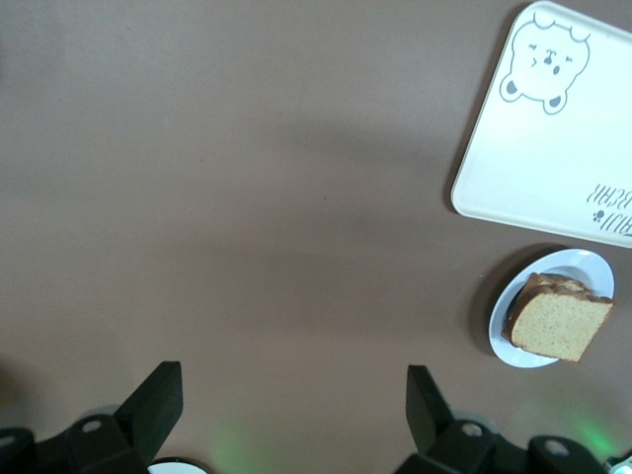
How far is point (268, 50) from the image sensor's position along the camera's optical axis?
1.356 feet

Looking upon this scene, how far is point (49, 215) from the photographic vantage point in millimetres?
433

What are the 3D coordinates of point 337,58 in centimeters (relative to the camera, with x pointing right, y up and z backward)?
(2.0, 20.6, -43.0)

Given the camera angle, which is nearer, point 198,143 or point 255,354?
point 198,143

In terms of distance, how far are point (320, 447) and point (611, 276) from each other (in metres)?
0.554

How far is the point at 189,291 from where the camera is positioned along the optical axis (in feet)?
1.650

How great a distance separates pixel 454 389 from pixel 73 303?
61.1 cm

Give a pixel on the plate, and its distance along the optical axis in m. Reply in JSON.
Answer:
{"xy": [592, 265], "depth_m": 0.582}

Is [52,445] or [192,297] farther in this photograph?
[192,297]

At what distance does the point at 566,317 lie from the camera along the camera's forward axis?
0.556 meters

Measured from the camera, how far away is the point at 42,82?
0.384 metres

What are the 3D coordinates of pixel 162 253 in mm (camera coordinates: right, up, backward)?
(-195, -15, -476)

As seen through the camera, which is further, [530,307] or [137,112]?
[530,307]

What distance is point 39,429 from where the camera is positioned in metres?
0.536

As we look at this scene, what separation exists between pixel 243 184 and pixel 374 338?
12.24 inches

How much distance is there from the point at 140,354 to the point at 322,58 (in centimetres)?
44.8

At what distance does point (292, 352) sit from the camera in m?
0.572

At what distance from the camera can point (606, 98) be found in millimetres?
512
